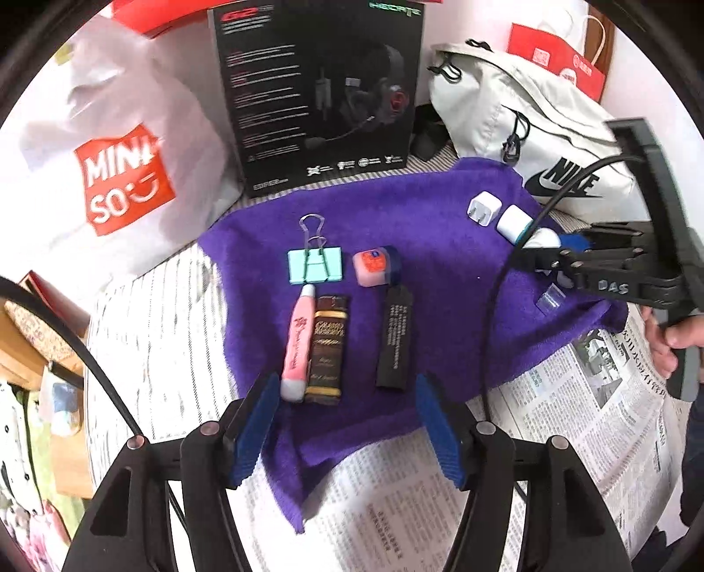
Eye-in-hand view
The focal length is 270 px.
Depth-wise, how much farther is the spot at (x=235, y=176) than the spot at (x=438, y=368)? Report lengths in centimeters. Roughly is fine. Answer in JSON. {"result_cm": 8}
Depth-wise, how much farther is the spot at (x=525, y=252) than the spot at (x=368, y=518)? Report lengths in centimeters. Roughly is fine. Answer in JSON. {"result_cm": 6}
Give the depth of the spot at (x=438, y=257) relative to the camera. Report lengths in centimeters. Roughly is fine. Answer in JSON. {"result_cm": 23}
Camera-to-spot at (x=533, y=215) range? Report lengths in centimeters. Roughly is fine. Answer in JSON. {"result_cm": 25}
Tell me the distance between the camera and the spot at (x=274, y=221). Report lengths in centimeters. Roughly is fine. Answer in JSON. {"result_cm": 23}
